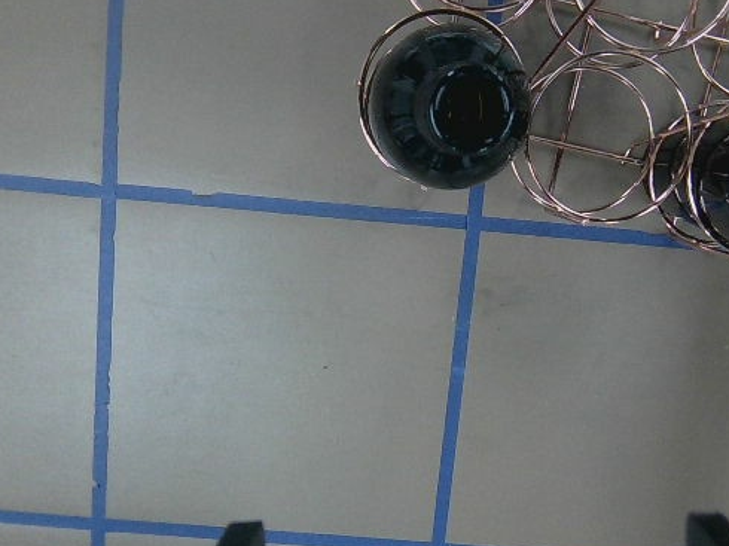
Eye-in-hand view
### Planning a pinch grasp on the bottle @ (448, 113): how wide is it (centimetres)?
Roughly 7 centimetres.

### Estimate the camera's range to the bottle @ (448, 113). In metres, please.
Roughly 0.20 metres.

